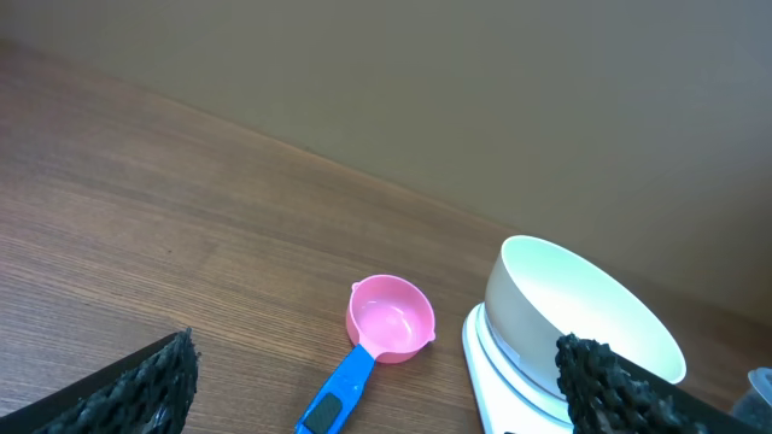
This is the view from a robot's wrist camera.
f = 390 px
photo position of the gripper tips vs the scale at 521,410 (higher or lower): higher
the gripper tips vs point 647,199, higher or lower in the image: lower
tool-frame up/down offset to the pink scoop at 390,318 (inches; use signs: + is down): 6
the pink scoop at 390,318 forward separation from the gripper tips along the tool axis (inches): 8
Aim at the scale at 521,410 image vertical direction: down
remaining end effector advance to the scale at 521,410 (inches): 5
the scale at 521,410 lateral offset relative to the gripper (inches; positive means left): -4
